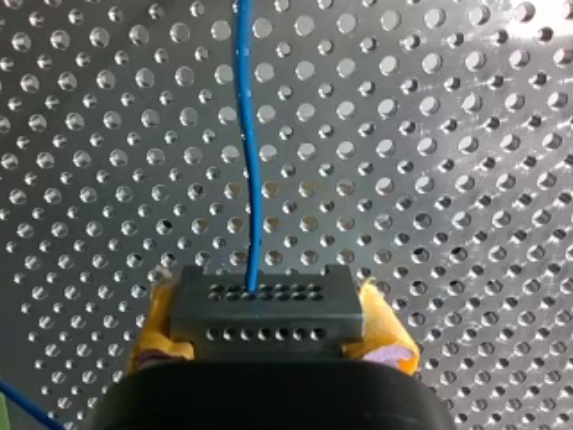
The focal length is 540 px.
Prompt: Depth of the dark connector seen at (265, 303) from the viewer?
A: 6 cm
B: 13 cm
C: 3 cm
D: 1 cm
Response: B

Prompt: How far into the scene is the perforated table seen at (457, 180), counting from the camera?
A: 67 cm
B: 28 cm
C: 102 cm
D: 44 cm
Response: B

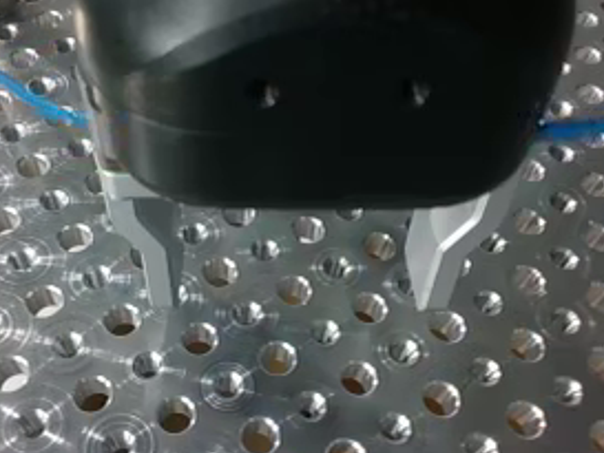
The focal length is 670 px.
Prompt: Depth of the spot at (521, 211) from the viewer?
A: 6 cm
B: 13 cm
C: 20 cm
D: 9 cm
Response: C

Prompt: How far into the scene is the spot at (529, 416), counting from the camera?
A: 17 cm
B: 43 cm
C: 27 cm
Response: A

